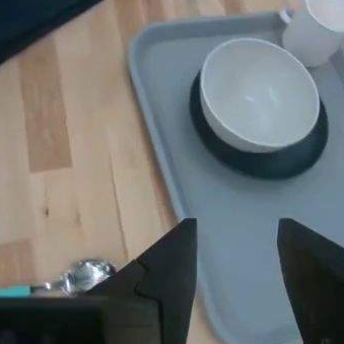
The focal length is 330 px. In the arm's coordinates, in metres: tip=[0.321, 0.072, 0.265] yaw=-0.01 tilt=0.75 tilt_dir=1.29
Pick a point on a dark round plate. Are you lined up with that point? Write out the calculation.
Dark round plate: at (307, 156)
Spot straight below the gripper: (157, 277)
Error right in the image ~ 0.187 m
Error up in the image ~ 0.155 m
Image right, in the arm's axes = (cos(yaw), sin(yaw)) = (cos(-0.01), sin(-0.01)) = (1.000, -0.010)
Image up, in the arm's axes = (-sin(yaw), cos(yaw)) = (0.010, 1.000)
Move = error right * image right + error up * image up = 0.187 * (1.000, -0.010) + 0.155 * (0.010, 1.000) = (0.189, 0.153) m
New position = tip + move = (0.321, 0.072) + (0.189, 0.153) = (0.510, 0.225) m
Distance to move = sqrt(0.189**2 + 0.153**2) = 0.243 m
Lined up (within 0.02 m)? 0.243 >= 0.02, so no
